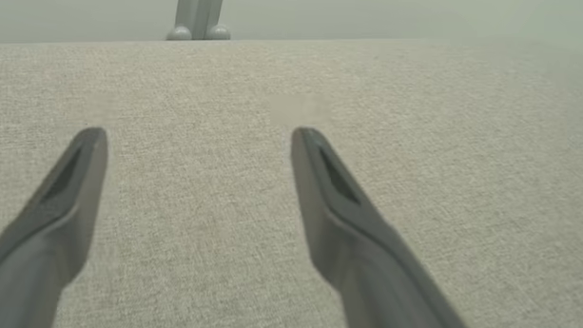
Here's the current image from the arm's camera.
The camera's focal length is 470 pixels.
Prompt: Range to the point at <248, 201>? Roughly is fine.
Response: 10 inches

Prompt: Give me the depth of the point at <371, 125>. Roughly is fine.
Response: 13 inches

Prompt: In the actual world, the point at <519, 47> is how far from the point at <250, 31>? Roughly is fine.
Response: 15 inches

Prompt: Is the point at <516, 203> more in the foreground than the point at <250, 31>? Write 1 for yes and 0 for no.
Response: 1

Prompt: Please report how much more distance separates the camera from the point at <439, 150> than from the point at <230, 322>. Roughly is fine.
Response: 6 inches

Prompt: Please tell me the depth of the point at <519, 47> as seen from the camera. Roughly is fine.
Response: 24 inches

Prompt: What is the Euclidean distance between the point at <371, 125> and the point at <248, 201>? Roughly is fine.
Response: 5 inches

